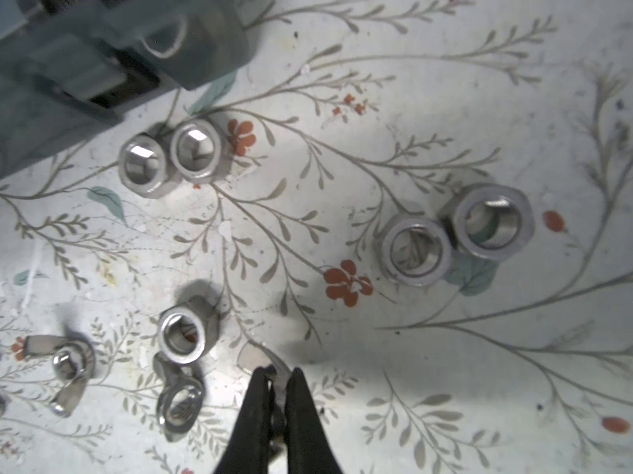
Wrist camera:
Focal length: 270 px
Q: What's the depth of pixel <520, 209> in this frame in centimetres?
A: About 9.8 centimetres
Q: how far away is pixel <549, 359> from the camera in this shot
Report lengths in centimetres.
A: About 11.3 centimetres
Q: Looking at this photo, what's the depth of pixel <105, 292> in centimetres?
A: About 12.2 centimetres
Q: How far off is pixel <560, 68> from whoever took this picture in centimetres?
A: About 10.6 centimetres
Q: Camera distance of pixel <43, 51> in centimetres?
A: About 6.7 centimetres
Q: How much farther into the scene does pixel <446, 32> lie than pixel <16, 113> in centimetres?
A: About 2.9 centimetres
